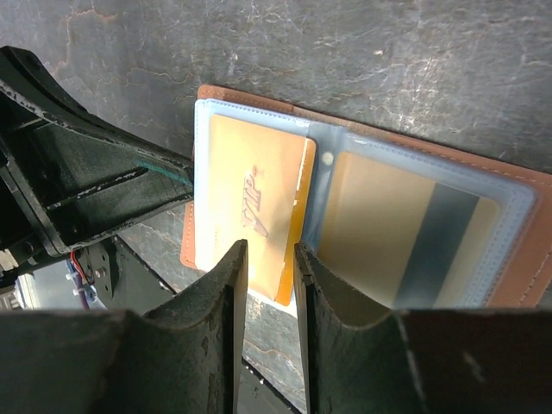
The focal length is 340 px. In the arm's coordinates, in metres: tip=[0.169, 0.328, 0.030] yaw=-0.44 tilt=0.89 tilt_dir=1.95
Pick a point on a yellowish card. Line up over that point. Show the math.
Yellowish card: pixel (260, 164)
Spot straight below the gripper: (280, 242)
Offset right in the picture ≈ -0.010 m
Offset up in the picture ≈ 0.035 m
Picture right, in the arm's axes = (cos(yaw), sin(yaw)) = (cos(-0.44), sin(-0.44)) = (0.905, -0.426)
Picture up, in the arm's axes = (-sin(yaw), cos(yaw)) = (0.426, 0.905)
Move = offset right × picture right + offset up × picture up = -0.010 × (0.905, -0.426) + 0.035 × (0.426, 0.905) = (0.006, 0.036) m
Goal = tip + move = (0.169, 0.328) + (0.006, 0.036) = (0.175, 0.364) m
Distance to move = √(0.006² + 0.036²) = 0.036 m
Lined up before moving (within 0.02 m)? 0.036 ≥ 0.02, so no
